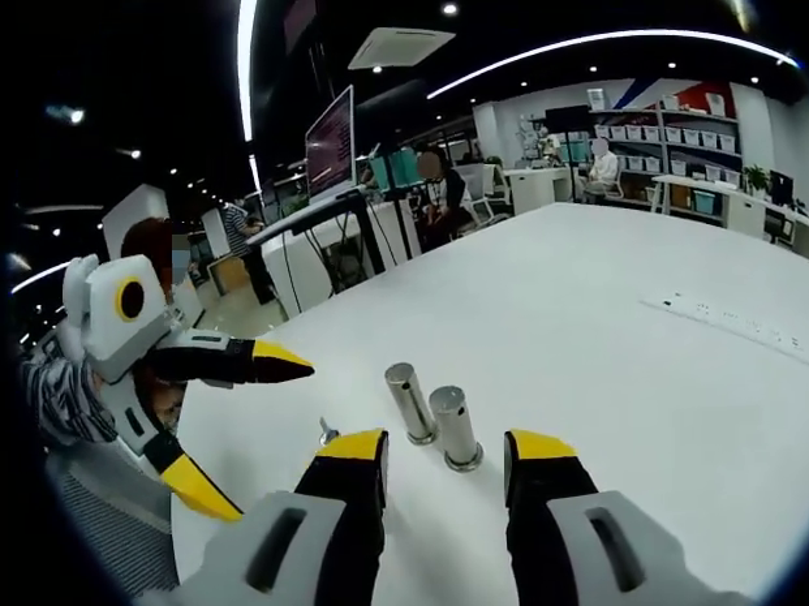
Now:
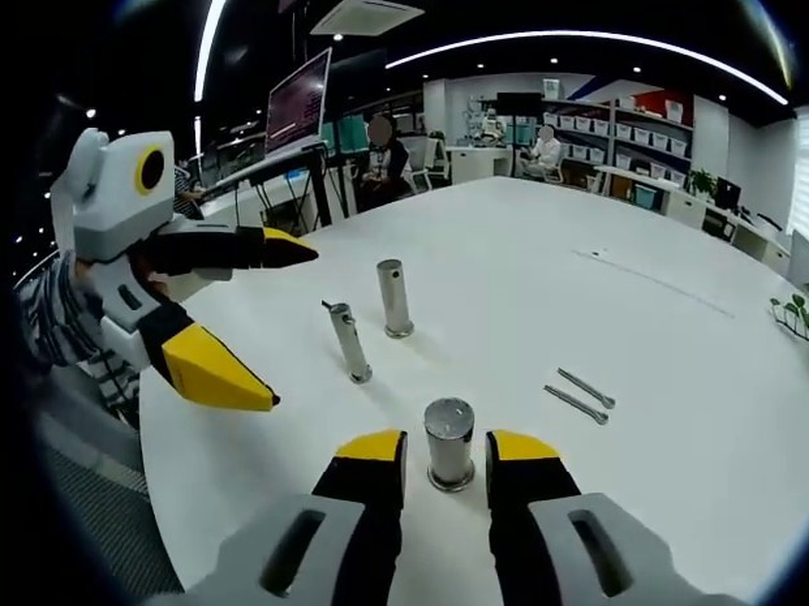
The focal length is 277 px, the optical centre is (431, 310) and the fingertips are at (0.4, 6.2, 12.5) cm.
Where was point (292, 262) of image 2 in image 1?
[289, 377]
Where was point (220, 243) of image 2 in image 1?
[213, 359]
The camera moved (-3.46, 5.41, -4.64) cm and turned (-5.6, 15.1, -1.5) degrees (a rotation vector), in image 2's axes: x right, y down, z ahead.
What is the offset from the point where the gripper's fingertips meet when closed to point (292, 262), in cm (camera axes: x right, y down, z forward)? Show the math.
Match in image 1: (289, 377)
Lens distortion: large, but it has little effect on this depth
With the camera's turn undone = (289, 377) rotated by (5.6, -15.1, 1.5) degrees = (182, 354)
Parallax in x = 182 - 292 = -110 px
Pixels from centre = 182 - 431 = -249 px
Depth = (focal length * move right - pixels from centre * move ahead) / parallax = (277 * (-3.46) - (-249) * (-4.64)) / (-110) = (-958.42 - 1155.36) / (-110) = -2113.78 / (-110) = 19.2 cm
Right of the camera ~ -10.7 cm
Down from the camera ~ -3.7 cm
Offset = (right, down, depth) - fingertips = (-10.7, -3.7, 19.2) - (0.4, 6.2, 12.5) = (-11.1, -9.9, 6.7) cm
Is that point where the fingertips would close? no
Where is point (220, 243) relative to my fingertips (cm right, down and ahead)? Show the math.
Match in image 1: (213, 359)
Lens distortion: too large to triangulate
Depth ~ 14.6 cm
Right of the camera ~ -14.6 cm
Down from the camera ~ -4.7 cm
Offset = (right, down, depth) - fingertips = (-14.6, -4.7, 14.6) - (0.4, 6.2, 12.5) = (-15.0, -10.9, 2.1) cm
Is that point where the fingertips would close? no
